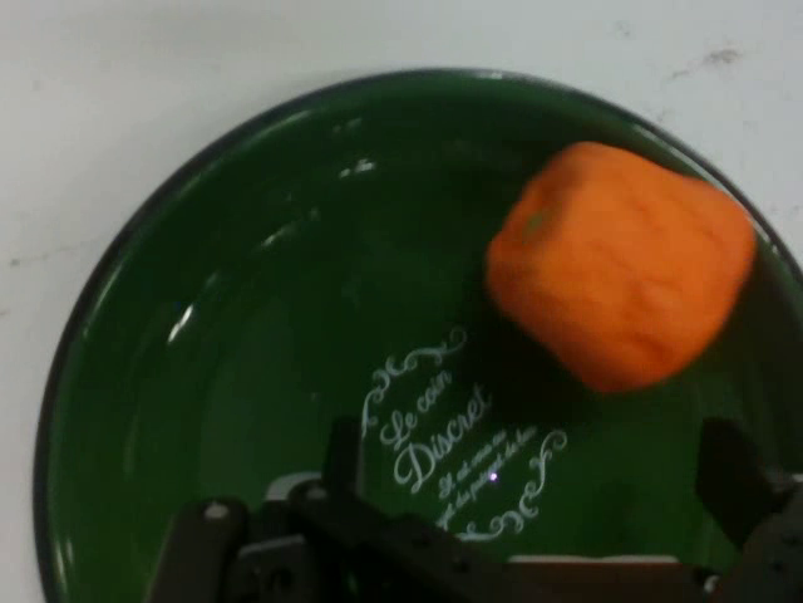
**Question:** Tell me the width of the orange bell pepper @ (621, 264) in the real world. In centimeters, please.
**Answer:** 5.9 centimeters

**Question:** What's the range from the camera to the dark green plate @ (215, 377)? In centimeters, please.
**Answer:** 23.3 centimeters

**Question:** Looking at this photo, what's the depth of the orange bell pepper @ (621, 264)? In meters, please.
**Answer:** 0.178 meters

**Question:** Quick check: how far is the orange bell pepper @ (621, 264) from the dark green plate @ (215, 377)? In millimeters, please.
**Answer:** 126 millimeters

